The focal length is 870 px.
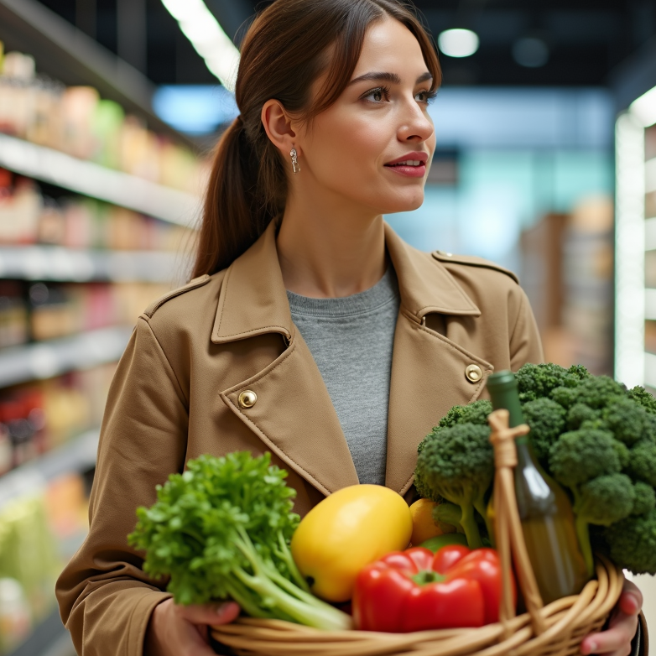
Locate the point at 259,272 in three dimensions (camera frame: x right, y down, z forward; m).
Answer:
(-0.13, -0.10, 1.64)

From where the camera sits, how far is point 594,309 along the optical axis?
35.9ft

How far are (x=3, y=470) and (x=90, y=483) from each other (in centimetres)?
154

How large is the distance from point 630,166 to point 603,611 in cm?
735

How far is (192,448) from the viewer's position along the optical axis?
1473 millimetres

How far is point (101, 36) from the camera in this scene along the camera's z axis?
34.9 ft

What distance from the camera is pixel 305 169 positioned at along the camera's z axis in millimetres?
1704

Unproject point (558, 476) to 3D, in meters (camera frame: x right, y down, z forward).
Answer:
(0.30, 0.19, 1.12)

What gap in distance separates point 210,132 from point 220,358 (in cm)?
1057

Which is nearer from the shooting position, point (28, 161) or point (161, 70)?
point (28, 161)

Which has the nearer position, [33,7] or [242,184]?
[242,184]

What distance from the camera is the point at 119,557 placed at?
149 cm

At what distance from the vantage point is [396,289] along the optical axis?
1.76m

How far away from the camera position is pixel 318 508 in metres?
1.22

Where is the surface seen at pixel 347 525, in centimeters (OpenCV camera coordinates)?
(3, 26, 117)

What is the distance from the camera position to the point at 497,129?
12552 millimetres

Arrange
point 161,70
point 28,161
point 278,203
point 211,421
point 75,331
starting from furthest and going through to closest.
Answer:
1. point 161,70
2. point 75,331
3. point 28,161
4. point 278,203
5. point 211,421

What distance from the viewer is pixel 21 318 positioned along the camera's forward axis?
3.72 meters

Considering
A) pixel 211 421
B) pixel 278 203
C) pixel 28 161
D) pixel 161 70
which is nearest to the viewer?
pixel 211 421

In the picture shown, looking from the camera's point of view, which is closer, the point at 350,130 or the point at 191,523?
the point at 191,523

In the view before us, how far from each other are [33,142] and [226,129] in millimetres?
2087

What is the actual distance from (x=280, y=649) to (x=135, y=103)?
4.62 meters

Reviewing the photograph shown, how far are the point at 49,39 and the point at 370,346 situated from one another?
2783 mm
